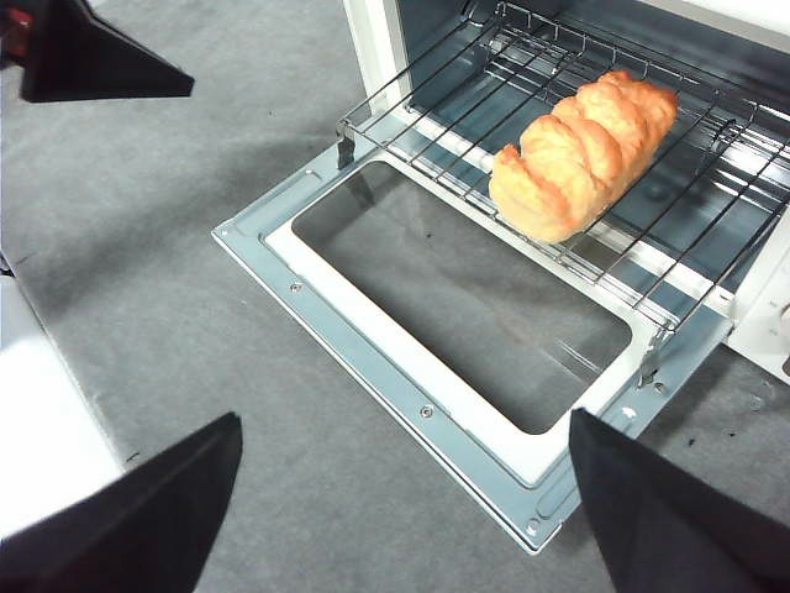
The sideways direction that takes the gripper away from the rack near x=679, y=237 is left.
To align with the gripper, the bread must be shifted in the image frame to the left.
